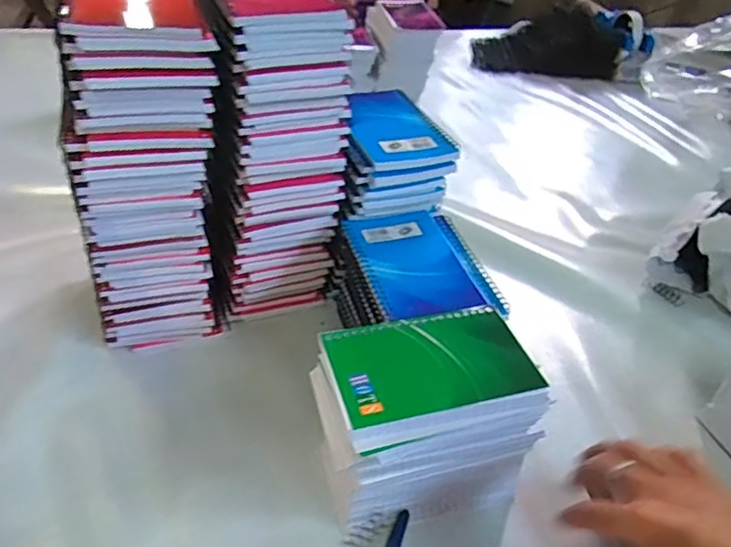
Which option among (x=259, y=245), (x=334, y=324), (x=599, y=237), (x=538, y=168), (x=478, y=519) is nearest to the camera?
(x=478, y=519)

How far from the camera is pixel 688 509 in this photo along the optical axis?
30.2cm

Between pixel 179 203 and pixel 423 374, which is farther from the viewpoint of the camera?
pixel 179 203

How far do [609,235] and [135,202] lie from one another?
57.6cm

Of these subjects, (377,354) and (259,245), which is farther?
(259,245)

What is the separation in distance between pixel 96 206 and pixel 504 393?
0.32m

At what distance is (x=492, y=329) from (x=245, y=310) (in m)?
0.25

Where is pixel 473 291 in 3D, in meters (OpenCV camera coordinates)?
(0.084, 0.014, 0.460)

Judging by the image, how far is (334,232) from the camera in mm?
548

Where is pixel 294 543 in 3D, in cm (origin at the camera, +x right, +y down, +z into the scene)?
(-5.0, 18.9, 41.6)

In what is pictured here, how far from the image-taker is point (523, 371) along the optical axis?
1.253ft

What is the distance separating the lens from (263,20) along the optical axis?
15.95 inches

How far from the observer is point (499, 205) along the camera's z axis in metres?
0.80

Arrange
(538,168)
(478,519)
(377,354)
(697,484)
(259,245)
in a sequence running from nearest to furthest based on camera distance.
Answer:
1. (697,484)
2. (377,354)
3. (478,519)
4. (259,245)
5. (538,168)

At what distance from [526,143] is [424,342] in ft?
2.27

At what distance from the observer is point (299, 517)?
1.410 feet

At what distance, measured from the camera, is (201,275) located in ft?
1.69

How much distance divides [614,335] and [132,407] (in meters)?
0.46

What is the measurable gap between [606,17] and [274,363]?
1063mm

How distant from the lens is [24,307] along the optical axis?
0.57 metres

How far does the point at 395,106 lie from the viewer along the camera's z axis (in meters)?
0.56

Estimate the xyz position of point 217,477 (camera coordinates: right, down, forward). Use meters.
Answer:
(-0.111, 0.153, 0.445)
